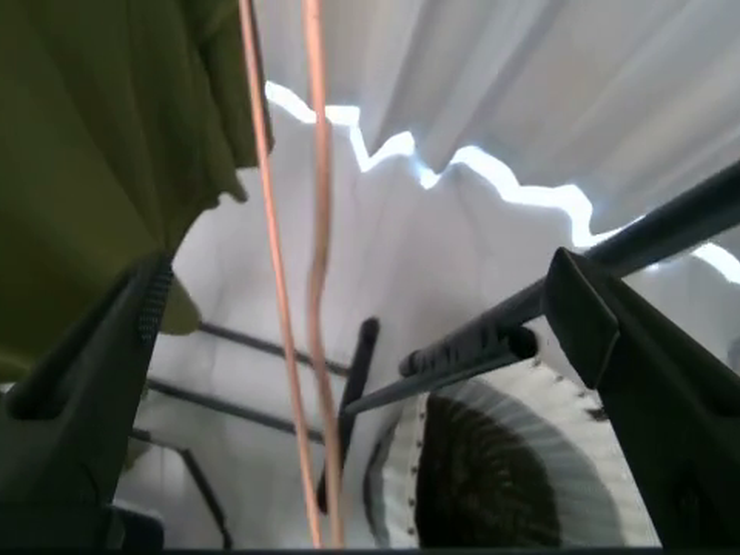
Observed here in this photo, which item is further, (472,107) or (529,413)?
(472,107)

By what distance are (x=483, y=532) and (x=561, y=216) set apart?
0.755m

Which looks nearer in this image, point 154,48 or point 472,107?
point 154,48

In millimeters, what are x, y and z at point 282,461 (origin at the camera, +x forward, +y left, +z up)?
(985, 176, -369)

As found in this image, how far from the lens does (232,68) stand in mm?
482

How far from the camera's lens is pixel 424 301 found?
1.150 m

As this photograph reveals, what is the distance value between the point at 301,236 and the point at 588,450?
0.701 metres

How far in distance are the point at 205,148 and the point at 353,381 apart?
66.6 cm

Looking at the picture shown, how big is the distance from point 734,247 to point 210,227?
121.5 centimetres

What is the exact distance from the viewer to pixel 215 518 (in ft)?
2.392

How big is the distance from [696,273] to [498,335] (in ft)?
3.874

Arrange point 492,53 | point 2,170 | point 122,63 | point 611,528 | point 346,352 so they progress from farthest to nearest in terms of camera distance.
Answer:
1. point 346,352
2. point 492,53
3. point 611,528
4. point 122,63
5. point 2,170

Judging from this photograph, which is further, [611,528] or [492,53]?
[492,53]

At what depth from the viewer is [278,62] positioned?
1.129 m

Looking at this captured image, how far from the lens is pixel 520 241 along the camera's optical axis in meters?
1.241

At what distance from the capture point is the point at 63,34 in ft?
0.897

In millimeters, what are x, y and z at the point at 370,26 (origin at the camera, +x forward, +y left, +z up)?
(964, 0, 487)

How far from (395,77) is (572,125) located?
373mm

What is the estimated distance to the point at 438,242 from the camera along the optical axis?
1200 millimetres

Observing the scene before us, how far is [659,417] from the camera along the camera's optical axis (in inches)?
5.58

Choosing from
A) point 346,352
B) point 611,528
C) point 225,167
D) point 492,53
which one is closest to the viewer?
point 225,167

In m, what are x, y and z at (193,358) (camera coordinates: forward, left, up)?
(1.008, 0.369, -0.168)

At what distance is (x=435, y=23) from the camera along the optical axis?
2.914 feet
